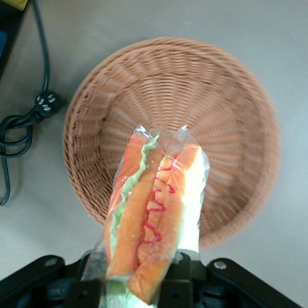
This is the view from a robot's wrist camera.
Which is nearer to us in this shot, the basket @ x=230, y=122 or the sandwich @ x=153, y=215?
The sandwich
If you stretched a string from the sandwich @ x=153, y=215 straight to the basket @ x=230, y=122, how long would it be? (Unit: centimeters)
26.5cm
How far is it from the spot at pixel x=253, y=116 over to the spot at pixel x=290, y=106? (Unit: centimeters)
7.4cm
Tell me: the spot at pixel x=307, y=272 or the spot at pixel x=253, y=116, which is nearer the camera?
The spot at pixel x=253, y=116
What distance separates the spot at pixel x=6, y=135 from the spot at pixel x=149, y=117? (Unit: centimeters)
24.4cm
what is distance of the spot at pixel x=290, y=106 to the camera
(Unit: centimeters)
34.7cm
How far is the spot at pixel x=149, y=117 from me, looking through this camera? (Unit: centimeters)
36.7cm
